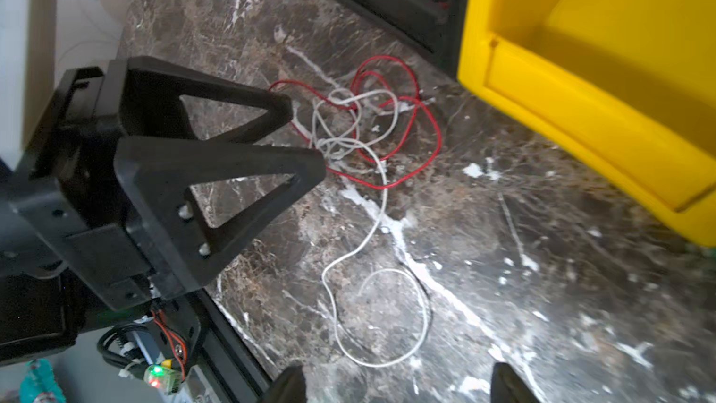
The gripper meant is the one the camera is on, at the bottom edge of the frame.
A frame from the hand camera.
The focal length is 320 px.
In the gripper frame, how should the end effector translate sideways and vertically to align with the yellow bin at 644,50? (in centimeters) Go 11.2 centimeters to the right and 8.1 centimeters up.
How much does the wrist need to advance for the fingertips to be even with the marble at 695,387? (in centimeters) Approx. 2.7 centimeters.
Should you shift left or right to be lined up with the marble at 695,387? From what I can see, right.
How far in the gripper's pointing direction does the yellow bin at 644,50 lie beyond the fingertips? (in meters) Estimated 0.097 meters.
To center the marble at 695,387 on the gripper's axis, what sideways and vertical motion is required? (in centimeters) The sideways and vertical offset from the gripper's axis to the marble at 695,387 is 12.8 centimeters to the right and 4.0 centimeters down.
